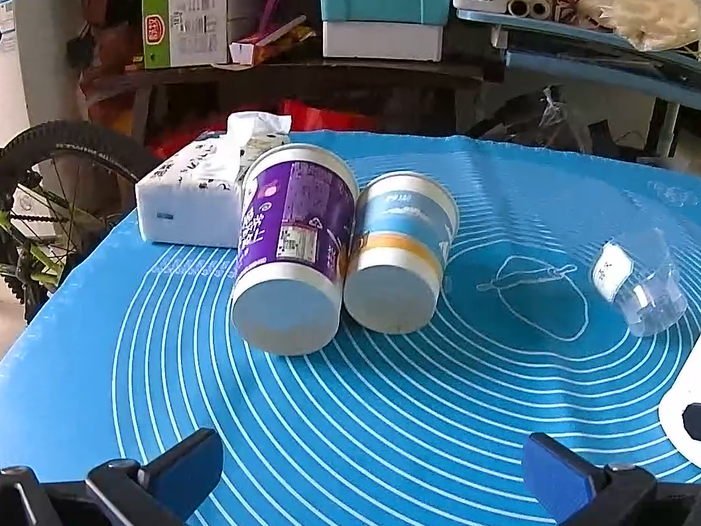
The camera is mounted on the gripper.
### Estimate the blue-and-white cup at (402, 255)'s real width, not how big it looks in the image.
51 mm

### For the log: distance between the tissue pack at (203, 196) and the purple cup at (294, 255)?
130 mm

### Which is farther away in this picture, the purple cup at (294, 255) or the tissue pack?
the tissue pack

